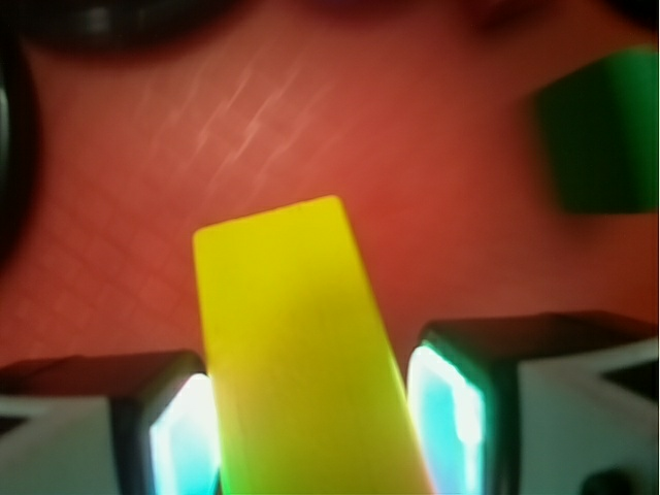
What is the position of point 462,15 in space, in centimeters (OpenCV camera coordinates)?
(3.6, -5.7, 7.7)

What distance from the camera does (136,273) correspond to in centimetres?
7.9

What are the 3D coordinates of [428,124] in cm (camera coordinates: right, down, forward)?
(2.7, -3.0, 7.9)

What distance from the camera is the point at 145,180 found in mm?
77

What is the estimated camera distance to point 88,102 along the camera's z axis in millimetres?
75

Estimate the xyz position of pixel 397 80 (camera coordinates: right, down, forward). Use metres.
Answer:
(0.020, -0.040, 0.078)

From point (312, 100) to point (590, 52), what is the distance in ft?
0.25

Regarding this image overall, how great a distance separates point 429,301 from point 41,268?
9.5 centimetres

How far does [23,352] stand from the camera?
0.08 metres

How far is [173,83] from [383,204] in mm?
56

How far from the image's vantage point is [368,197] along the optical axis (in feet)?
0.26

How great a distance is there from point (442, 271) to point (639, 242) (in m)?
0.06

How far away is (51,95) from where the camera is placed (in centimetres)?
7.4

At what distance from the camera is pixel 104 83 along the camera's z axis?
0.244ft

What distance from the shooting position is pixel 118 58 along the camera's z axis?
7.4 centimetres

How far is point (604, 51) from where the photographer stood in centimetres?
8.0

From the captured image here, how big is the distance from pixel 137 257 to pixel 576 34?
124 mm

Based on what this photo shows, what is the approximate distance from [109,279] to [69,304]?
1.2cm
